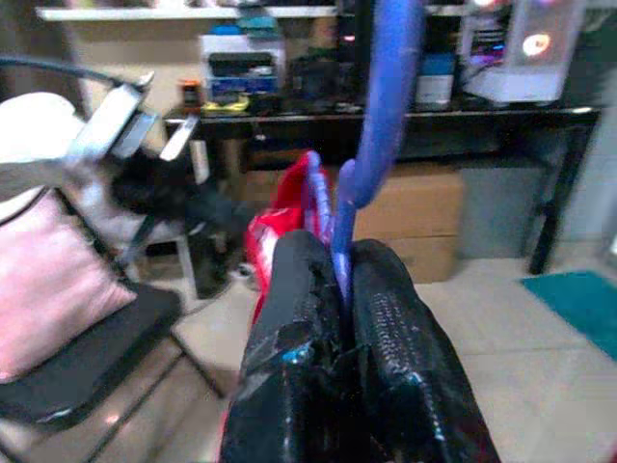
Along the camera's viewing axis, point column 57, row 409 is 68 cm out.
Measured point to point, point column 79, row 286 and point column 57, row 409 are 25 cm apart.
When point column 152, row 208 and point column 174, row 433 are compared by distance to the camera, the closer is point column 152, row 208.
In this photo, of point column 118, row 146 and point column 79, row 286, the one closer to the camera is point column 118, row 146.
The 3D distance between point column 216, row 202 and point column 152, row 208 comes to 5 cm.
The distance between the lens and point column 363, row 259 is 8 cm.
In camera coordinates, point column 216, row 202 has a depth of 31 cm.
